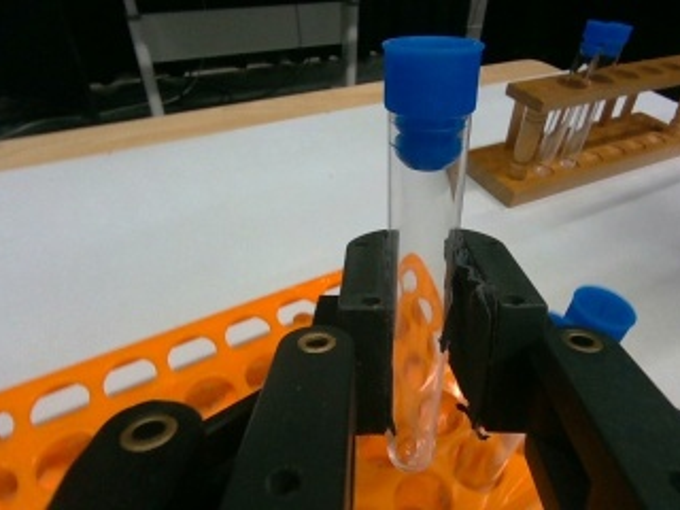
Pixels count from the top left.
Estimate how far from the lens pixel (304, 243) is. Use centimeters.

31.1

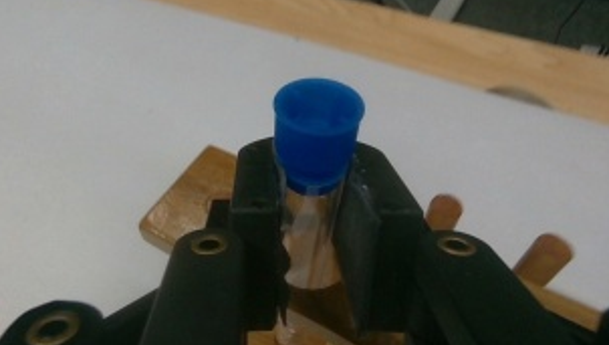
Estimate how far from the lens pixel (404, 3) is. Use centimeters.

150.5

